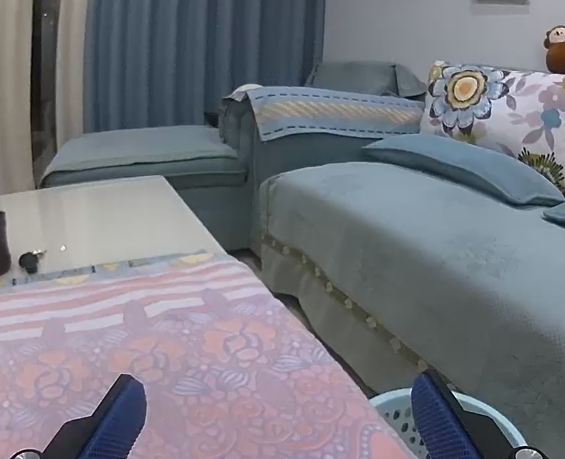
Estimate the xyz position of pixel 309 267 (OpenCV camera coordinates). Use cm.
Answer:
(7.1, 9.8, 104.8)

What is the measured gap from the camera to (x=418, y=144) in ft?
3.83

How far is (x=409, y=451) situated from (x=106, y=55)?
237.6cm

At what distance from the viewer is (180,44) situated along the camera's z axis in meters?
2.16

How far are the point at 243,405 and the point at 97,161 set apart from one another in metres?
1.16

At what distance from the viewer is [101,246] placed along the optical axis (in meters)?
0.65

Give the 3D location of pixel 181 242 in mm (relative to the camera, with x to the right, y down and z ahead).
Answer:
(-175, 21, 685)

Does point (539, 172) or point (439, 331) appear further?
point (539, 172)

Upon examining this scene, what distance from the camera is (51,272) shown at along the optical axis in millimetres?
544

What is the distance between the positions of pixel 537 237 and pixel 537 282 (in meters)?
0.19

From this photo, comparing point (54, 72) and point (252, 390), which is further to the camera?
point (54, 72)

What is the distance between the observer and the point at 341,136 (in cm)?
130.4

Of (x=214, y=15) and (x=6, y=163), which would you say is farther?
(x=214, y=15)

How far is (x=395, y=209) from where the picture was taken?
0.83 meters

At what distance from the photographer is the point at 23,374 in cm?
32.3

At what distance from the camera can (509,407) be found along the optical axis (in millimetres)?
501

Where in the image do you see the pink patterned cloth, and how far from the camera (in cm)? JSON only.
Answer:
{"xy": [51, 382], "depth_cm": 31.8}

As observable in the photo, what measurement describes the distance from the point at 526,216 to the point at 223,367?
0.75 meters
